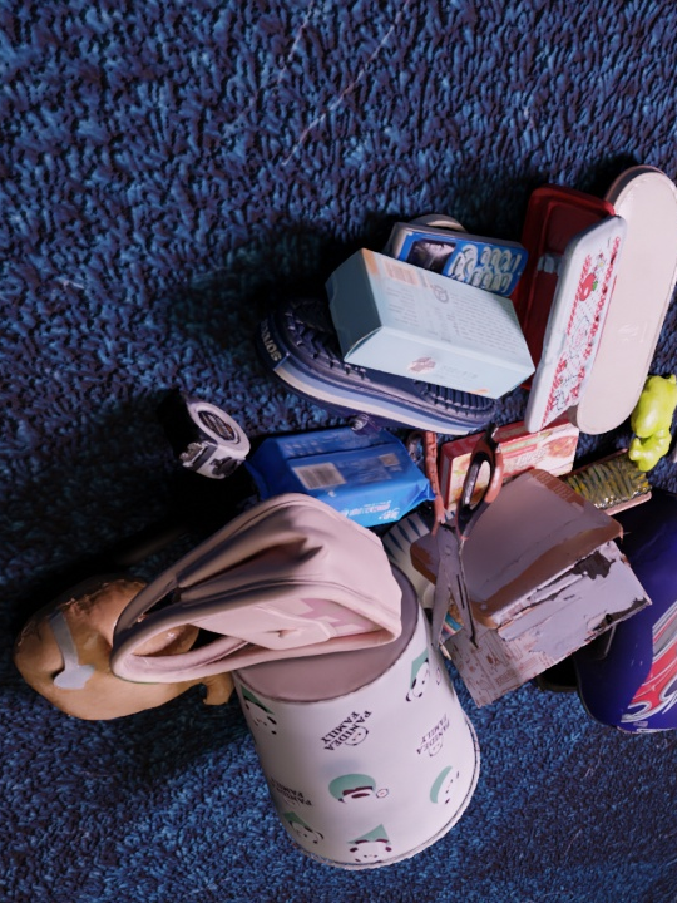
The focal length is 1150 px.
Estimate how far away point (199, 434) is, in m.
0.90
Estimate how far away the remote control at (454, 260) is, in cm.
94.2
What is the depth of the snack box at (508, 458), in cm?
117.3
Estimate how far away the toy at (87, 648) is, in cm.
103.2
